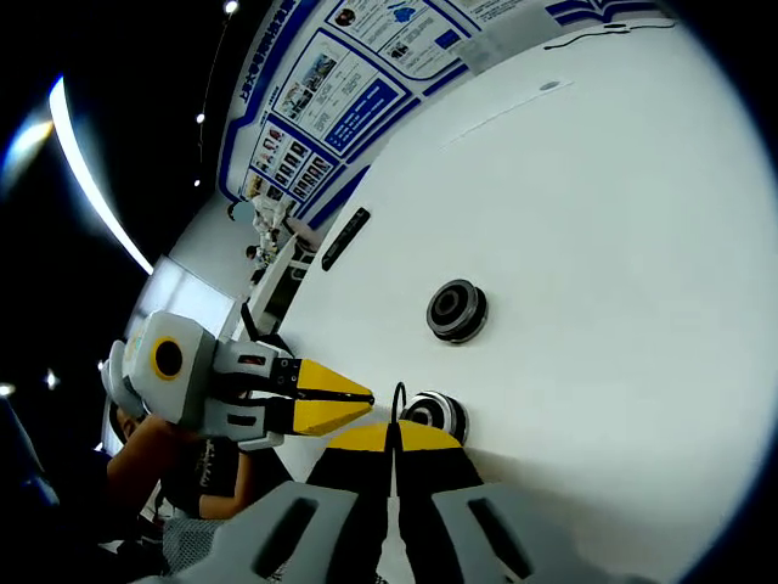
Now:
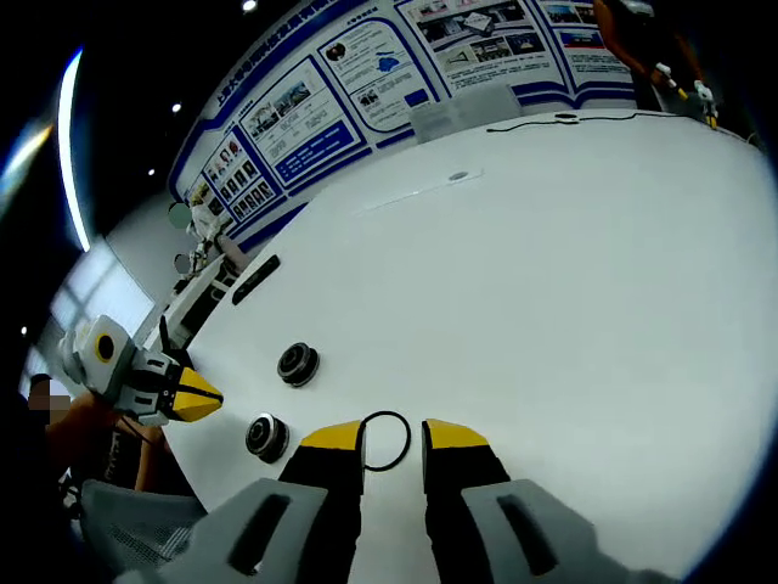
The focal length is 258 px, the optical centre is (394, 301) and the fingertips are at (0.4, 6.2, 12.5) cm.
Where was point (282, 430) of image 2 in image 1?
[460, 413]
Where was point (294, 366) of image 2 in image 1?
[458, 315]
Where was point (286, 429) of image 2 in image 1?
[463, 411]
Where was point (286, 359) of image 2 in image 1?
[441, 307]
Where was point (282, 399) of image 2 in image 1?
[441, 366]
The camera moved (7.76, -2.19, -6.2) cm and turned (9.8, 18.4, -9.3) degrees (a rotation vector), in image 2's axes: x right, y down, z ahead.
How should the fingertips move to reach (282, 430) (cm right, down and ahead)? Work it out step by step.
Match in image 1: (460, 413)
Lens distortion: too large to triangulate
Depth by eye ≈ 18.3 cm
Right of the camera ≈ -9.4 cm
Down from the camera ≈ 10.8 cm
Offset = (right, down, depth) - fingertips = (-9.4, 10.8, 18.3) - (0.4, 6.2, 12.5) = (-9.8, 4.6, 5.8) cm
If I closed now, would that point be between the fingertips? no
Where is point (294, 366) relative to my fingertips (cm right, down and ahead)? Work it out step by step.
Match in image 1: (458, 315)
Lens distortion: too large to triangulate
Depth by eye ≈ 22.2 cm
Right of the camera ≈ -9.2 cm
Down from the camera ≈ 6.1 cm
Offset = (right, down, depth) - fingertips = (-9.2, 6.1, 22.2) - (0.4, 6.2, 12.5) = (-9.6, -0.1, 9.7) cm
If I closed now, would that point be between the fingertips? no
